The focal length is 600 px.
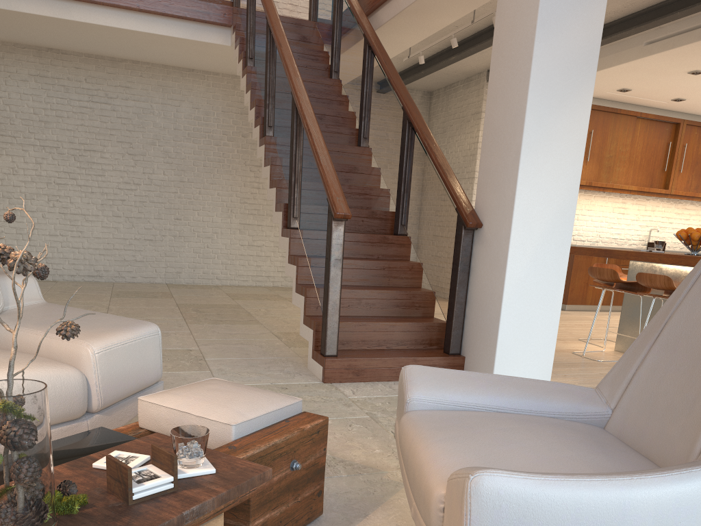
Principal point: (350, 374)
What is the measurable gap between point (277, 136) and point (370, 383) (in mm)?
2444

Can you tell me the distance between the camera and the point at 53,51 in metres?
7.40

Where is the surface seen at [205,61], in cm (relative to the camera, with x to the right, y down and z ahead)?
(-184, -395, 756)

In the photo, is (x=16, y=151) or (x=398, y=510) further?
(x=16, y=151)

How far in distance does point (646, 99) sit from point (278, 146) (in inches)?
219

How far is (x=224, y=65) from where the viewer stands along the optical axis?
302 inches

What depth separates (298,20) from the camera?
6.83m

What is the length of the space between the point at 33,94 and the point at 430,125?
18.0 ft

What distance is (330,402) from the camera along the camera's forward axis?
337cm

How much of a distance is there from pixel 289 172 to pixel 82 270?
15.9ft

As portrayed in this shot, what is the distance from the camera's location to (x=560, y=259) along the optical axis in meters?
3.71

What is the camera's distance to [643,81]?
274 inches

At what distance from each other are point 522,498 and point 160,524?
2.29 feet

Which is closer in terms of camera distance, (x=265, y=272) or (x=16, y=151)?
(x=16, y=151)

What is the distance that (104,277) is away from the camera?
824 cm

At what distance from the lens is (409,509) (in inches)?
84.4

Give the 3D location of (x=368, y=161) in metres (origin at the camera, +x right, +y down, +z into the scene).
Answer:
(0.17, -1.97, 5.53)

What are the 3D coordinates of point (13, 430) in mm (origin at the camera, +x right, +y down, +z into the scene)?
(-566, 94, 1002)

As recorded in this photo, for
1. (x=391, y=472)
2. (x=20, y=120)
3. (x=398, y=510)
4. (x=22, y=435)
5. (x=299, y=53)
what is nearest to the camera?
(x=22, y=435)

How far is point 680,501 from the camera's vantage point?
1.22 meters

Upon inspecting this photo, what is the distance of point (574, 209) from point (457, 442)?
2.62 metres

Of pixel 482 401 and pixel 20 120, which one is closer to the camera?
pixel 482 401

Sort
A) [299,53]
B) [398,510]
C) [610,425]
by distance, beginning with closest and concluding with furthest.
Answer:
1. [610,425]
2. [398,510]
3. [299,53]
